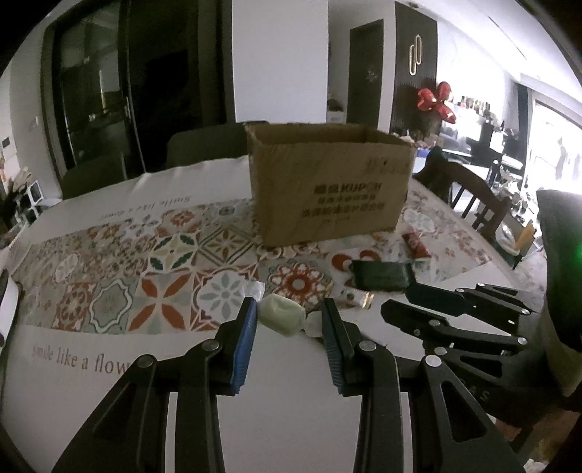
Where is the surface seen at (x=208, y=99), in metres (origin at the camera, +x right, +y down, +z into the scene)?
(-0.540, -0.994, 1.202)

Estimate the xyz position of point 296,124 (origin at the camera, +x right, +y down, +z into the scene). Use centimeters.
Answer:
(1.4, -21.0, 34.2)

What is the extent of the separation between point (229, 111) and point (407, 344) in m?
1.433

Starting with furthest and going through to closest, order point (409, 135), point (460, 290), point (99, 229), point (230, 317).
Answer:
point (409, 135) > point (99, 229) > point (230, 317) > point (460, 290)

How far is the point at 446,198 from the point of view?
0.632 metres

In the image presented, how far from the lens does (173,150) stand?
622 mm

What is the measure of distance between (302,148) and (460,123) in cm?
341.6

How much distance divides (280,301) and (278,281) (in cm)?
15.8

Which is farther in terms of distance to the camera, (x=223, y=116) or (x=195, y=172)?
(x=223, y=116)

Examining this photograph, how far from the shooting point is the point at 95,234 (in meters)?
0.364

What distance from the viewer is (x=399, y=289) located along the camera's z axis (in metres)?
0.258

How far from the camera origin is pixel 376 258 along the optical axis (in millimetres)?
309

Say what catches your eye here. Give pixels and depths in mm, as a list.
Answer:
- plain brown cardboard box [327, 182]: 270 mm
- dark green flat packet [381, 276]: 268 mm
- small red packet [414, 243]: 310 mm
- pale green wrapped candy [281, 319]: 110 mm
- tile-pattern cloth [163, 269]: 292 mm
- desk [283, 367]: 194 mm

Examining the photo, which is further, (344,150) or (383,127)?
(383,127)

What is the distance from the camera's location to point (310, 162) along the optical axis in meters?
0.246

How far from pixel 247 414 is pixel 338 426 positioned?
0.080m

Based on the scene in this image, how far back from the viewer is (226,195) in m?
0.459

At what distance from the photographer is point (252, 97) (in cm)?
114.1
